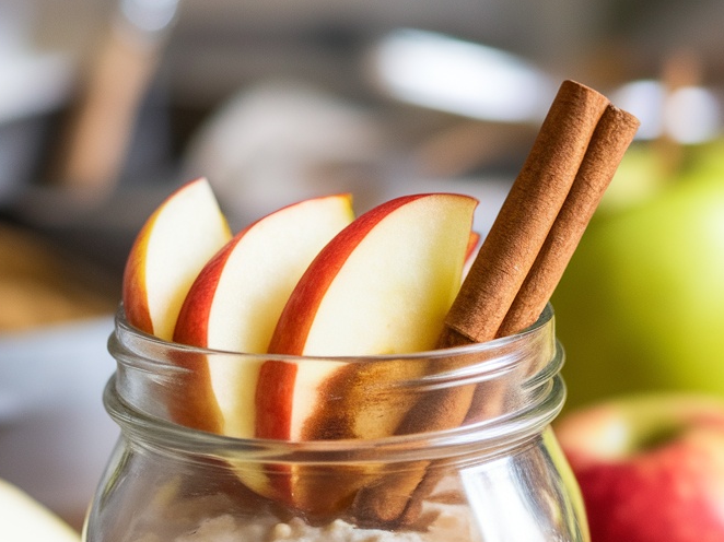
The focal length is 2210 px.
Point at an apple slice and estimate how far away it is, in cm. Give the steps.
Pixel: (364, 307)
Opposite edges: (258, 433), (456, 196)
Size in pixels = sqrt((456 - 258)**2 + (433 - 196)**2) = 309 px
Physical size ~ 4.8 cm
Depth = focal length * physical size / size in pixels = 2210 * 4.8 / 309 = 34.3 cm
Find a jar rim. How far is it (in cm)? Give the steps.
Pixel: (410, 446)
Opposite edges: (105, 399), (561, 395)
Size in pixels = sqrt((561 - 105)**2 + (399 - 395)**2) = 456 px
Physical size ~ 7.2 cm
Depth = focal length * physical size / size in pixels = 2210 * 7.2 / 456 = 34.9 cm
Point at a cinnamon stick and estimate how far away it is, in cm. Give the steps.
Pixel: (518, 264)
Opposite edges: (376, 522), (604, 101)
Size in pixels = sqrt((604 - 376)**2 + (522 - 101)**2) = 479 px
Physical size ~ 7.6 cm
Depth = focal length * physical size / size in pixels = 2210 * 7.6 / 479 = 35.1 cm
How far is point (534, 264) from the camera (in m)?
0.35
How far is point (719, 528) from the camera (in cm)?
44.0
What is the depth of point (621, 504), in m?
0.45
